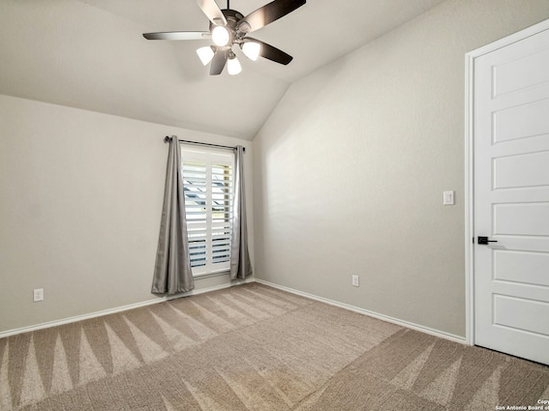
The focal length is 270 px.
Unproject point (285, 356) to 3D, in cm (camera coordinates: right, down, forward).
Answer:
(9, 125, 220)

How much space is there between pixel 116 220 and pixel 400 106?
11.4 feet

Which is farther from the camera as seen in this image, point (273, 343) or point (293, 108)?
point (293, 108)

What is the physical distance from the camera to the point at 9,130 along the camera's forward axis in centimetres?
262

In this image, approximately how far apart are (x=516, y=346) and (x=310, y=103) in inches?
126

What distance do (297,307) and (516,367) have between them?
1986 millimetres

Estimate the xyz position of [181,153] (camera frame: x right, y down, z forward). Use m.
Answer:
(-1.33, -0.75, 3.78)

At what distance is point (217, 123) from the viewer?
13.0 ft

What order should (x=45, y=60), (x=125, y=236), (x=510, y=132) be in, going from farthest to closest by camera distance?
(x=125, y=236) → (x=45, y=60) → (x=510, y=132)

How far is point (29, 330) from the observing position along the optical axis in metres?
2.68

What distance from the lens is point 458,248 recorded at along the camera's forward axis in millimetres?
2372

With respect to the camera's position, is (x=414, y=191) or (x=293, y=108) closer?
(x=414, y=191)

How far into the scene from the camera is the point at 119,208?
327 centimetres

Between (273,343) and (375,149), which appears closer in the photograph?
(273,343)

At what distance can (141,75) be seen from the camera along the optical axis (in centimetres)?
300

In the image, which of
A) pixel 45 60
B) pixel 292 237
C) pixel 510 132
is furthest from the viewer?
pixel 292 237

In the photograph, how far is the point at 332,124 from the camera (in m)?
3.34

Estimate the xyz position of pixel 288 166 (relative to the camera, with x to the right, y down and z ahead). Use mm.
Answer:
(198, -577, 3969)

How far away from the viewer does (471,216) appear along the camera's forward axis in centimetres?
230

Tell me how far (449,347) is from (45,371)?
10.6 feet

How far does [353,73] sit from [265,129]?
1.65 m

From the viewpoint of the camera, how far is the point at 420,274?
2600 millimetres

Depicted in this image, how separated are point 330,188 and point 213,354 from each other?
7.34 feet
